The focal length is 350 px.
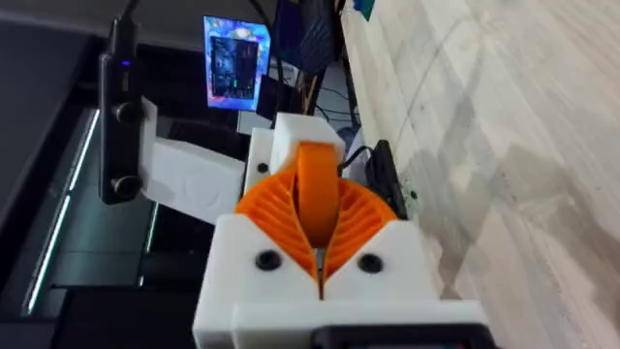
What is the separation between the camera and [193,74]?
3.984 metres

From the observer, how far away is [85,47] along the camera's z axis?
13.189 feet

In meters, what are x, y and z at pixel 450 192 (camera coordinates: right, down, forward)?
(0.136, 0.023, 0.354)

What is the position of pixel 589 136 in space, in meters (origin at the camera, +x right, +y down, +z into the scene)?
(0.169, -0.020, 0.218)

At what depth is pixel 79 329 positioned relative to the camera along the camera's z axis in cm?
122.8

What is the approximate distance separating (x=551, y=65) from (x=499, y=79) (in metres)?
0.053

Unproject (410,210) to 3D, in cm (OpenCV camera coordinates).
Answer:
(11.6, 5.0, 43.1)

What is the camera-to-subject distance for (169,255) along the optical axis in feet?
10.790

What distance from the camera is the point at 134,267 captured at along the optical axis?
321.9cm

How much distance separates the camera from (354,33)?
0.777 metres

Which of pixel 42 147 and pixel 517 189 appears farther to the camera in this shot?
pixel 42 147

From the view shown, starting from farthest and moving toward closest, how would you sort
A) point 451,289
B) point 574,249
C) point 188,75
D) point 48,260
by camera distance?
1. point 188,75
2. point 48,260
3. point 451,289
4. point 574,249

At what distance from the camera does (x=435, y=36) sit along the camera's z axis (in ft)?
1.384

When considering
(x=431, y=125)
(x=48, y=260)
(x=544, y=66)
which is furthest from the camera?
(x=48, y=260)

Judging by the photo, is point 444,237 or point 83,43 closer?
point 444,237

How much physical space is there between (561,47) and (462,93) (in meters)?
0.112

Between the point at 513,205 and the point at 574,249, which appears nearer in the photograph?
the point at 574,249

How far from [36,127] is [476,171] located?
4112 millimetres

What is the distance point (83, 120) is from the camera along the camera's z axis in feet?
12.341

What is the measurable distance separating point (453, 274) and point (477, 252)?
0.040 metres

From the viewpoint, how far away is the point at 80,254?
3.142m

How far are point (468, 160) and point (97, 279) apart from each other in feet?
11.686

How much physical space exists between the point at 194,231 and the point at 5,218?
1466mm
